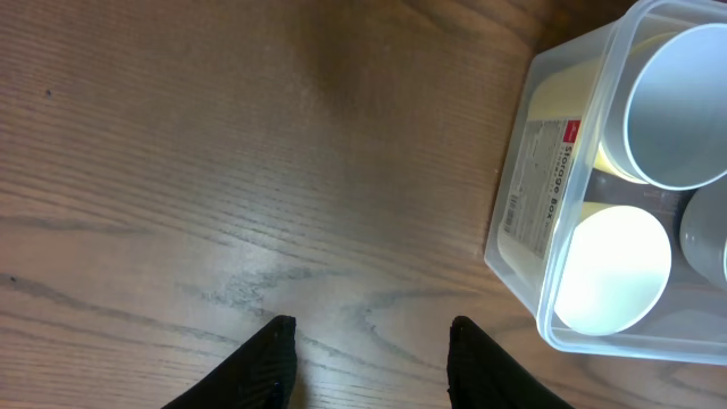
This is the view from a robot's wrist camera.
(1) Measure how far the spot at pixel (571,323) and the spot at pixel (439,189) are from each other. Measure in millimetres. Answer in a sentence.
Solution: The distance separating the spot at pixel (571,323) and the spot at pixel (439,189) is roughly 123 mm.
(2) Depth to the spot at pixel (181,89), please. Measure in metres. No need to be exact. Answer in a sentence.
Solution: The camera is separated from the spot at pixel (181,89) by 0.23 m.
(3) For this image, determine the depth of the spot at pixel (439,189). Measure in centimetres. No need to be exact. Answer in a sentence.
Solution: The spot at pixel (439,189) lies at roughly 28 cm from the camera.
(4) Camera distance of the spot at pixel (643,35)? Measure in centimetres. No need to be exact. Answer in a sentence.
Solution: In camera coordinates, the spot at pixel (643,35) has a depth of 17 cm.
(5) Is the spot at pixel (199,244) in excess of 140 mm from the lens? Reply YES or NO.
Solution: YES
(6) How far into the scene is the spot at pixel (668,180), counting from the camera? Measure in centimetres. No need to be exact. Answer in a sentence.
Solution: The z-distance from the camera to the spot at pixel (668,180) is 18 cm.
